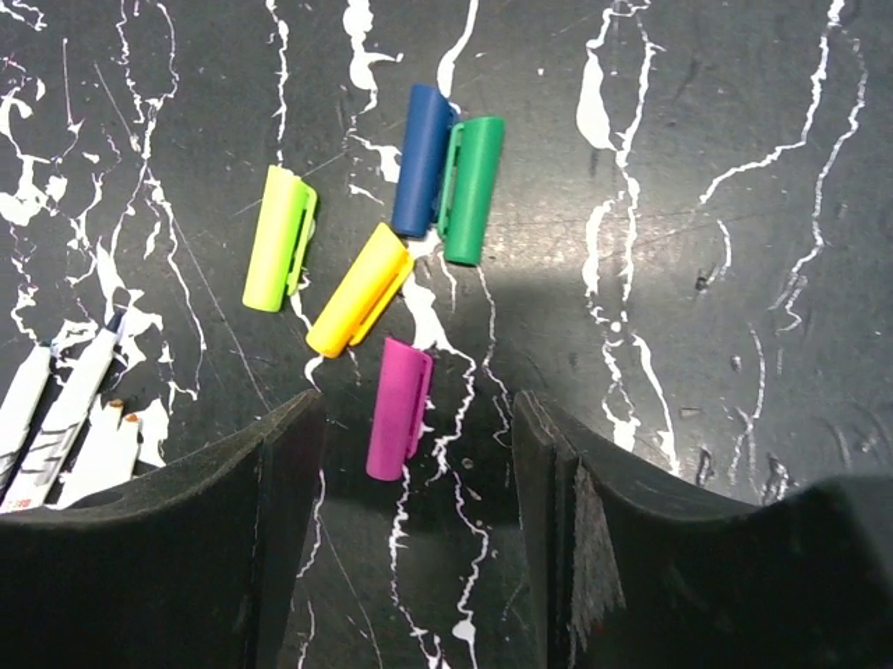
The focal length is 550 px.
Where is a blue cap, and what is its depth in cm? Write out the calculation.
Position in the image: (429, 119)
Edge pixels: (413, 236), (435, 90)
Span in pixels = √((435 - 413)² + (236 - 90)²) = 148 px
Physical span ≈ 4.1 cm
Distance = focal length · physical span / span in pixels = 550 · 4.1 / 148 = 15.2 cm
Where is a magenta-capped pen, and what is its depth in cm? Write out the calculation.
Position in the image: (405, 383)
Edge pixels: (390, 480), (409, 346)
Span in pixels = √((409 - 390)² + (480 - 346)²) = 135 px
Physical span ≈ 4.0 cm
Distance = focal length · physical span / span in pixels = 550 · 4.0 / 135 = 16.3 cm
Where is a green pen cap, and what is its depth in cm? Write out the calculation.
Position in the image: (476, 140)
Edge pixels: (453, 262), (480, 117)
Span in pixels = √((480 - 453)² + (262 - 117)²) = 147 px
Physical span ≈ 4.1 cm
Distance = focal length · physical span / span in pixels = 550 · 4.1 / 147 = 15.3 cm
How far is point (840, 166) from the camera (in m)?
0.155
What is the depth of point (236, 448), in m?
0.098
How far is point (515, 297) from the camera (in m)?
0.165
